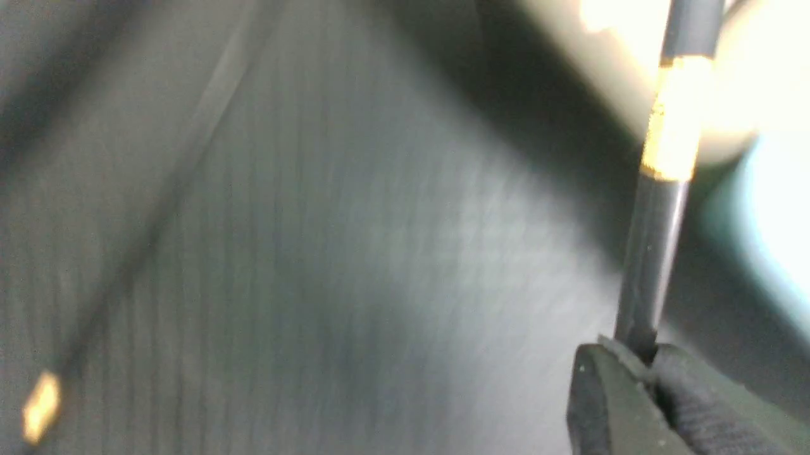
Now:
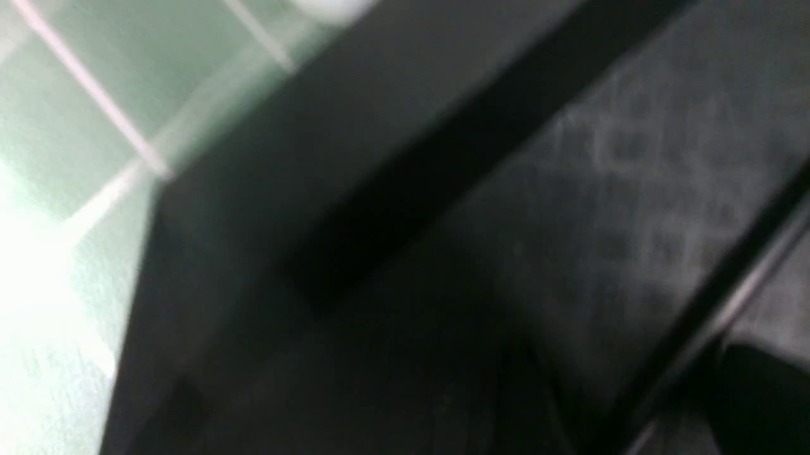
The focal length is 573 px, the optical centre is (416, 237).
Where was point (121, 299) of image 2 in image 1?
out of view
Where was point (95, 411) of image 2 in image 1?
out of view
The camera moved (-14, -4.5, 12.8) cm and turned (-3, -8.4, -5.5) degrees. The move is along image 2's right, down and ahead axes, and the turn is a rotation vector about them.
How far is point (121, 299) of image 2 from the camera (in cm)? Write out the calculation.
In image 1: out of view, so can't triangulate
Depth ≈ 14.7 cm
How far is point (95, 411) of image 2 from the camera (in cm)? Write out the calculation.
In image 1: out of view, so can't triangulate
Depth ≈ 14.7 cm
